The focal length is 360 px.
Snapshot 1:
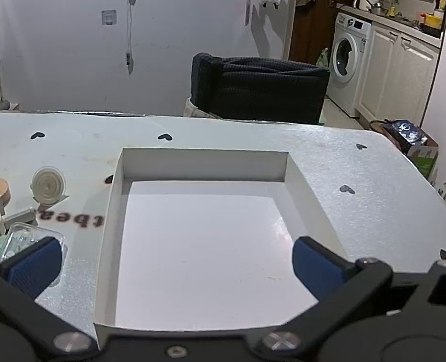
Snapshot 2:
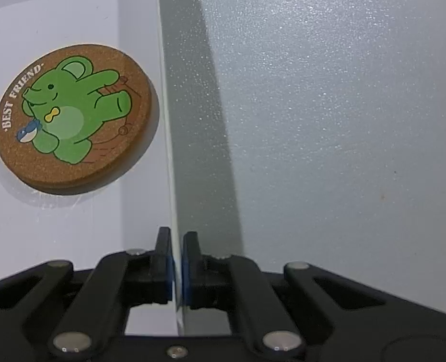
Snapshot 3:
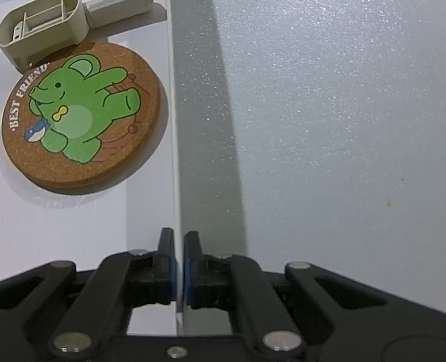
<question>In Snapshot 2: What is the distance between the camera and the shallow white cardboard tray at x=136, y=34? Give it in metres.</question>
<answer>0.217 m</answer>
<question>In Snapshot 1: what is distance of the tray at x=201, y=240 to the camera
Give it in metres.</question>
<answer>0.448 m</answer>
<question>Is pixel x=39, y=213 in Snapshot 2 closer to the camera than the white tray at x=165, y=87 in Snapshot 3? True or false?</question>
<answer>true</answer>
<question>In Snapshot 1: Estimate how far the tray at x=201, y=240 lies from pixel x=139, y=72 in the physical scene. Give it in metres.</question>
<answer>0.989 m</answer>
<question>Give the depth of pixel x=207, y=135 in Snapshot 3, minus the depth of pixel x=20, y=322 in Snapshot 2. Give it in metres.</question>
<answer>0.135 m</answer>
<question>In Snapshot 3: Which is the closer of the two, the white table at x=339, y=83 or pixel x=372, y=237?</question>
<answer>pixel x=372, y=237</answer>
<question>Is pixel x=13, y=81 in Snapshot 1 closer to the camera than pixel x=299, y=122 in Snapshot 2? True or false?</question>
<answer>false</answer>
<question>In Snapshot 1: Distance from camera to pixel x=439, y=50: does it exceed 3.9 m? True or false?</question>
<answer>false</answer>
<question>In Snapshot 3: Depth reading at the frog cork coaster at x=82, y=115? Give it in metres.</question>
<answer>0.182 m</answer>
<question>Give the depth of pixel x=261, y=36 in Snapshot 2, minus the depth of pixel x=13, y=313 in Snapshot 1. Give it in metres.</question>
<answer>0.161 m</answer>
